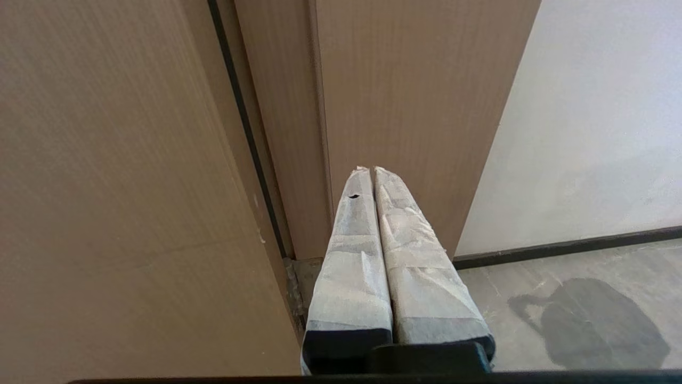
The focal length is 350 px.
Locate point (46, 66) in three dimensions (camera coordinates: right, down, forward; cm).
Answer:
(-18.9, -8.5, 22.2)

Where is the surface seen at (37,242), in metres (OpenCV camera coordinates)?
(-0.292, 0.042, 0.334)

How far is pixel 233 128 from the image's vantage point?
11.82 inches

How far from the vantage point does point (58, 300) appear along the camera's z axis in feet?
1.326

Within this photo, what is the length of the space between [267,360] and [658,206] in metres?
0.955

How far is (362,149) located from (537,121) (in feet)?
1.279

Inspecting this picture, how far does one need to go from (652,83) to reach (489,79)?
0.447 m

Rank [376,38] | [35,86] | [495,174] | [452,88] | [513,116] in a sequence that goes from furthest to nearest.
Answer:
[495,174]
[513,116]
[452,88]
[376,38]
[35,86]

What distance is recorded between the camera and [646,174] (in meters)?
0.740

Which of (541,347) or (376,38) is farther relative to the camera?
(541,347)

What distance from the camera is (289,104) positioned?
348mm

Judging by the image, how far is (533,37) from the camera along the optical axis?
486mm

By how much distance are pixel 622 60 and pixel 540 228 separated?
41.4cm

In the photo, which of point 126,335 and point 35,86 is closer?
point 35,86

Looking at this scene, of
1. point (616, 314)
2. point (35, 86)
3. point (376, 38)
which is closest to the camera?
point (35, 86)

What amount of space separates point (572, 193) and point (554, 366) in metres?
0.367

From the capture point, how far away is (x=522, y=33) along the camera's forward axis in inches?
12.01

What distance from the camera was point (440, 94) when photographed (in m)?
0.337

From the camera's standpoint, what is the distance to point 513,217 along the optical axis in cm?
78.5

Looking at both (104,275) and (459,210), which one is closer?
(104,275)

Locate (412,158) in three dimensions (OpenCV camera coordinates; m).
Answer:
(0.080, -0.046, 0.392)

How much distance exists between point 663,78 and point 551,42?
0.237 metres

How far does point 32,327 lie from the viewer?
0.437 metres
